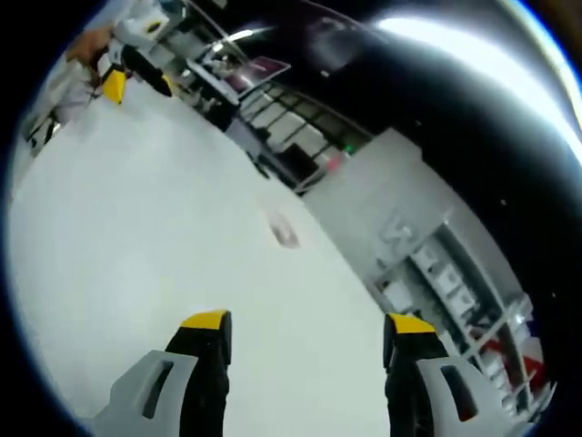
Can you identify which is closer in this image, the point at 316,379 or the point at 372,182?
the point at 316,379

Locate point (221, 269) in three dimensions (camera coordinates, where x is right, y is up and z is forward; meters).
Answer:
(-0.092, -0.047, 0.201)

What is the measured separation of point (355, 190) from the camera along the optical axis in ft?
9.541

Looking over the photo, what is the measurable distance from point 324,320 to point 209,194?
0.296m

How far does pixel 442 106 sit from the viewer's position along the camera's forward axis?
1.664 m

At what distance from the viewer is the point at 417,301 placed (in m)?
2.184

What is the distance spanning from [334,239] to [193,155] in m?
2.672

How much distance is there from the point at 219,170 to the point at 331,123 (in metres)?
4.345

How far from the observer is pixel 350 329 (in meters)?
0.383

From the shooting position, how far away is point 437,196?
7.867ft

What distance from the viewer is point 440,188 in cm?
240.0

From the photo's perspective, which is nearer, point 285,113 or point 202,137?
point 202,137

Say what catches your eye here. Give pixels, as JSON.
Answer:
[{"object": "bag", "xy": [283, 229]}]

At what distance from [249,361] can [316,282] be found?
30.1 cm

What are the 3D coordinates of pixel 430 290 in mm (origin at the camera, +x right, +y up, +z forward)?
(1744, -873, 2118)

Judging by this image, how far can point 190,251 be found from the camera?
17.5cm

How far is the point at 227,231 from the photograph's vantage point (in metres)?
0.266

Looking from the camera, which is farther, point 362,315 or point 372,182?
point 372,182
